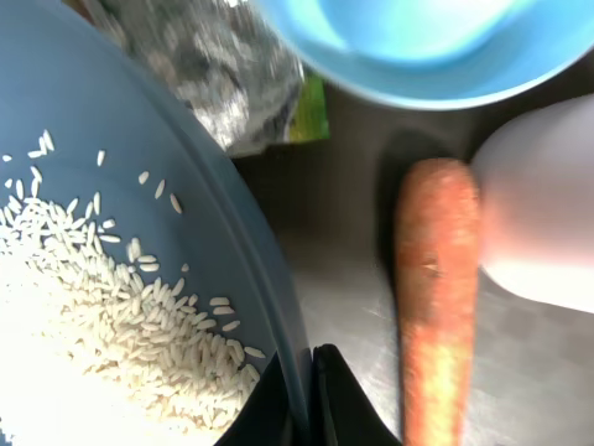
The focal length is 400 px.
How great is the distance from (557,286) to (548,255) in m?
0.013

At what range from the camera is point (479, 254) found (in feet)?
0.475

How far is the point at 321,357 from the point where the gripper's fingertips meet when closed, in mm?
17

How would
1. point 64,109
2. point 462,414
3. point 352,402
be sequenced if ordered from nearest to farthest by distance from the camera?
point 352,402
point 64,109
point 462,414

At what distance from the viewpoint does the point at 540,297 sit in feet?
0.459

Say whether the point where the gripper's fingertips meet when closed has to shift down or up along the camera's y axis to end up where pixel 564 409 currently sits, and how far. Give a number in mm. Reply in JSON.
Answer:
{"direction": "down", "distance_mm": 40}

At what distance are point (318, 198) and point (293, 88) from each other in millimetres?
43

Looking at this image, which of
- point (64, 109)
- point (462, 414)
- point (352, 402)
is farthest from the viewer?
point (462, 414)

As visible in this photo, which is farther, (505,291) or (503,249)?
(505,291)

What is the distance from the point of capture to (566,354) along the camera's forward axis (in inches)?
6.12

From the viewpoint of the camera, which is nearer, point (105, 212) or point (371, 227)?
point (105, 212)

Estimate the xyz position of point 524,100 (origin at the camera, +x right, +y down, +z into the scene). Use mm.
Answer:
(88, -47, 153)

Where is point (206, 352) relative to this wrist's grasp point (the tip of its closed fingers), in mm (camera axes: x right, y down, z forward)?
(-27, 3, 21)

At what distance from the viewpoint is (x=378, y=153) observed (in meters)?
0.159

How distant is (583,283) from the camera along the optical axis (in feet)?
0.330

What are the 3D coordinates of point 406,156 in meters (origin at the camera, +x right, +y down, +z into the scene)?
(0.043, -0.026, 0.158)

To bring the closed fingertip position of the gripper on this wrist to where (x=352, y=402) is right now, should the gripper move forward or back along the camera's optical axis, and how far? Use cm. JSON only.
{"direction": "back", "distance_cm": 3.1}

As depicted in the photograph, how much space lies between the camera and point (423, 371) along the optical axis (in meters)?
0.139

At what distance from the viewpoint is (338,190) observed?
6.33 inches

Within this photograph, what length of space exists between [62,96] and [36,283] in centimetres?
6.0

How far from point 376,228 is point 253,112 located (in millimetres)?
66

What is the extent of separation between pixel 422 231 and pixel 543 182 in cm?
3.9

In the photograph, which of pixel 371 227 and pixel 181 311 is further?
pixel 371 227

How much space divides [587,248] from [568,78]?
9.3cm

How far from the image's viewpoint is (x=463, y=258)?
0.428 feet

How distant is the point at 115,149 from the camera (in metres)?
0.114

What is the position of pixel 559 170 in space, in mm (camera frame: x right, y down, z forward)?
(68, -14, 102)
